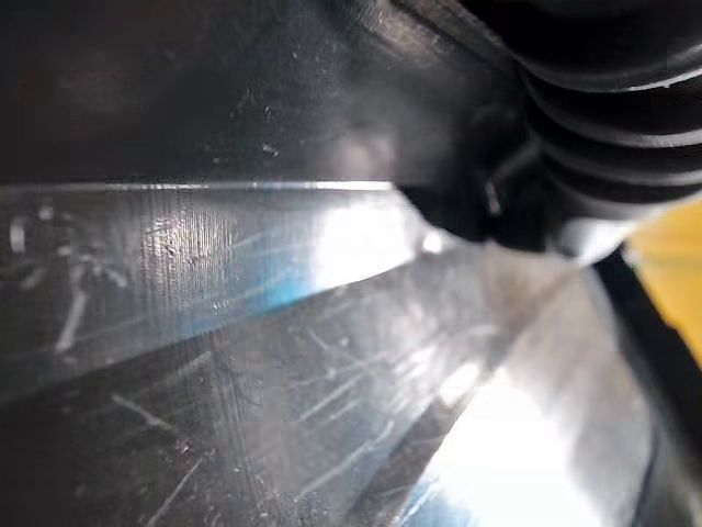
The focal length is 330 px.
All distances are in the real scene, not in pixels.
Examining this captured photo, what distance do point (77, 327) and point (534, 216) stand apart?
195mm

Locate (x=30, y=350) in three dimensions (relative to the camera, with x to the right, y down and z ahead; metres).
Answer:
(-0.085, 0.020, 0.083)

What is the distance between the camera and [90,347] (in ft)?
0.301

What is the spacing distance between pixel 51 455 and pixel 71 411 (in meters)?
0.010

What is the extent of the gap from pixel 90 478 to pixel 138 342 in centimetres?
3.5

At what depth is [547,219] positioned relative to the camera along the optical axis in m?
0.171

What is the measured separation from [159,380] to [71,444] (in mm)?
23

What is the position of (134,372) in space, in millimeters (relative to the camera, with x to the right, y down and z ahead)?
(-66, 29, 96)

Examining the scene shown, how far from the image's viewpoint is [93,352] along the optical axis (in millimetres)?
92

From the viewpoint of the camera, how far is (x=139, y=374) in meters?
0.096

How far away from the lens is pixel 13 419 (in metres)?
0.076

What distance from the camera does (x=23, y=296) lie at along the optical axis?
8.6cm

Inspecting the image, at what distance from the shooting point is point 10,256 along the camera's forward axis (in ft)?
0.284

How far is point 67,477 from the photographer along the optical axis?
8.1cm

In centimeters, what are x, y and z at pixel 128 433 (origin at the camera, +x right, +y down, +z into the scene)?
(-6.5, 4.4, 9.1)

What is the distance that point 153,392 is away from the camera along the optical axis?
97 mm
